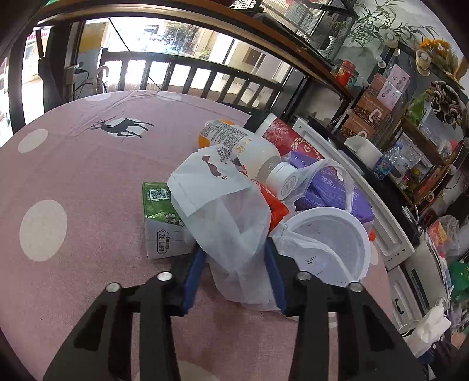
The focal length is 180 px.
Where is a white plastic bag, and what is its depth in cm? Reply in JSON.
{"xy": [225, 210], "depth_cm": 10.1}
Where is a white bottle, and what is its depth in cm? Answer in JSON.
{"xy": [259, 156], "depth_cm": 18.4}
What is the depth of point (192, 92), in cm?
103.3
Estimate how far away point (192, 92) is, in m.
1.032
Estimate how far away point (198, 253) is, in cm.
9.6
